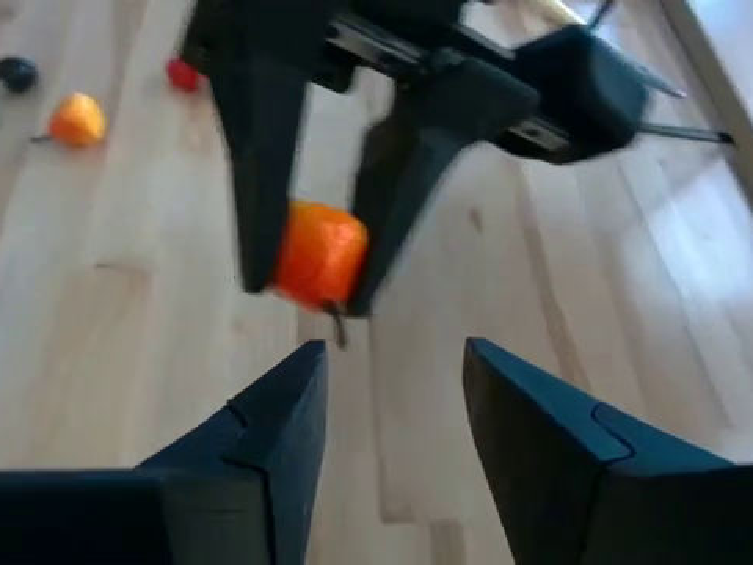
Prompt: In the gripper's frame of reference, is the orange-yellow fruit at 76,127 up or down from the jaws' axis, and how much, in millimeters? Reply in plain English.
Response: In tool coordinates, the vertical delta from the gripper's pointing axis to the orange-yellow fruit at 76,127 is 32 millimeters up.

Prompt: How far left/right, up/down and in/out from the fingertips is the orange fruit at 323,248, in millimeters? Reply in plain English.
Response: To land the fingertips on the orange fruit at 323,248, translate the gripper 19 millimeters left, 18 millimeters up and 26 millimeters forward.

Prompt: How much approach distance remains between the fingertips and the orange-yellow fruit at 76,127, in millimeters? Reply in plain English.
Response: In the pointing direction, the distance still to close between the jaws and the orange-yellow fruit at 76,127 is 244 millimeters.

Prompt: lateral offset of the orange-yellow fruit at 76,127 from the end effector's fingertips. Answer in millimeters. Reply in plain English.
Response: The lateral offset of the orange-yellow fruit at 76,127 from the gripper fingertips is 191 millimeters left.

